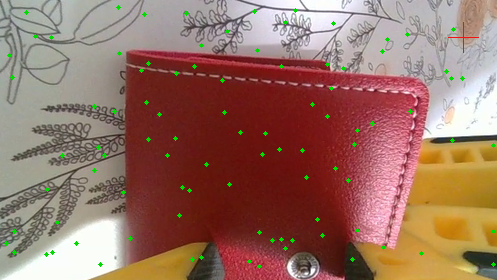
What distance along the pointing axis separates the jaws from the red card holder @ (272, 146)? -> around 0.5 centimetres
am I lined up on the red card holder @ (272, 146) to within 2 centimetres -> no
